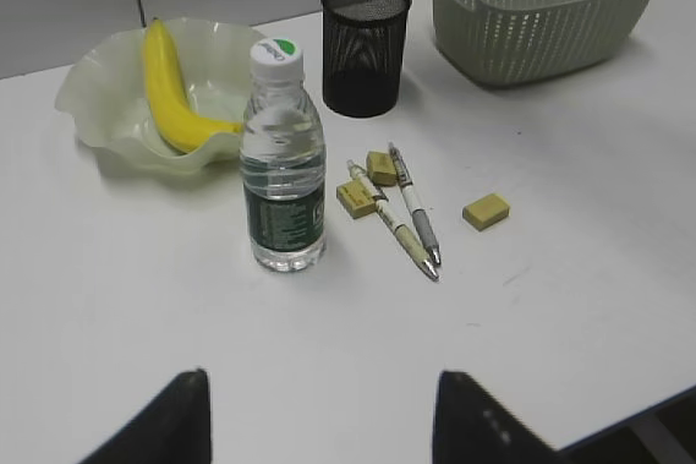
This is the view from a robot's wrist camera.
The scene depth at the grey pen at 420,218 is 48.5 cm.
Right now, the white cap is 26.8 cm from the gripper tips.
Pointing the fingers straight at the bottle calls for a shift of 1.9 cm to the left and 0.0 cm up.
Moving straight along its axis, the tool tip reaches the level of the bottle after 27.1 cm.
Taken left-right from the claw, the grey pen at 420,218 is located 8.6 cm to the right.
